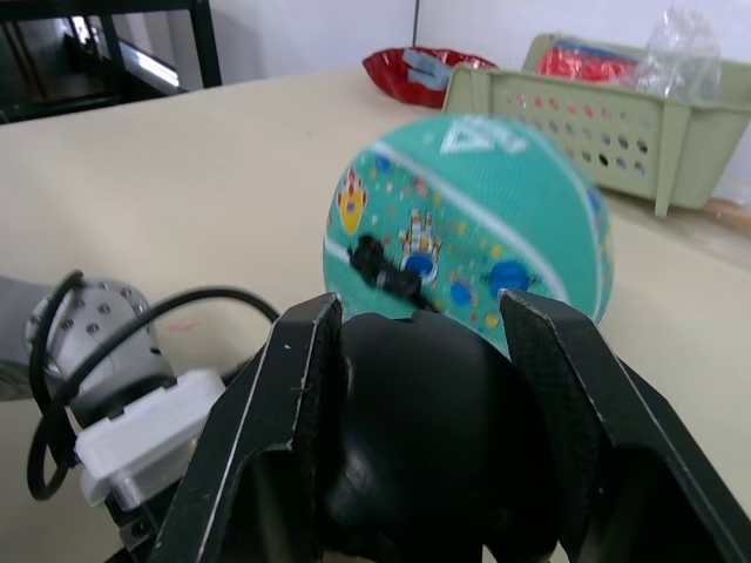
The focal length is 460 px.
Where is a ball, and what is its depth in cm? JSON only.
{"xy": [473, 202], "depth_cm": 20.8}
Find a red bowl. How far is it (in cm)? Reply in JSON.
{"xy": [387, 69], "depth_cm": 74.8}
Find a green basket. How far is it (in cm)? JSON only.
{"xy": [658, 149], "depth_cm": 43.1}
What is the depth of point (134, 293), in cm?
24.8
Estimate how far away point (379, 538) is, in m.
0.06
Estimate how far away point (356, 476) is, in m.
0.06
